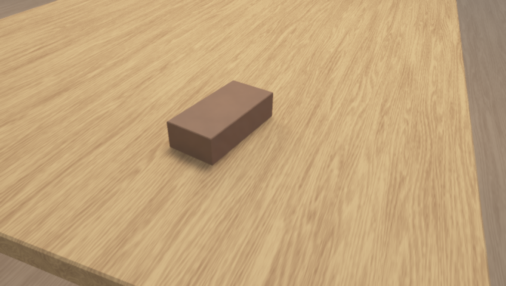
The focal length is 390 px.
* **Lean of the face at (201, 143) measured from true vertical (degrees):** 0°
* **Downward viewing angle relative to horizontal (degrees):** 35°
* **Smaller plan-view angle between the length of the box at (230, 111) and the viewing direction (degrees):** 32°
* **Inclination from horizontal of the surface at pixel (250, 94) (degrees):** 0°
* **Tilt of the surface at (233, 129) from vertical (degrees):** 0°
